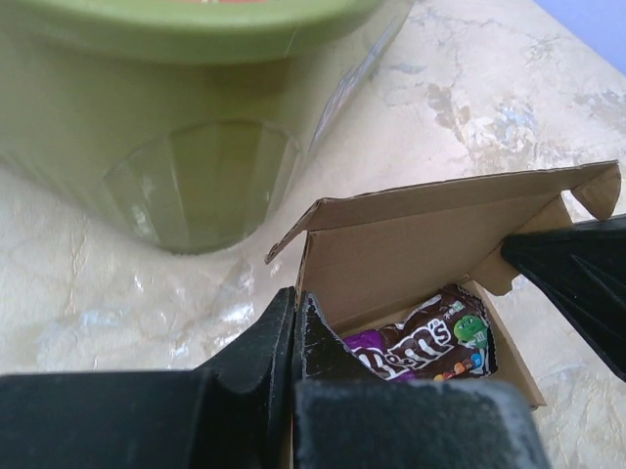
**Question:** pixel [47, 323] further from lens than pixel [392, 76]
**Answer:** No

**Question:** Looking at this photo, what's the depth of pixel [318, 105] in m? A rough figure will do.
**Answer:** 0.16 m

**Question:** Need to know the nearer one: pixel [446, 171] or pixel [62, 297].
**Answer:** Pixel [62, 297]

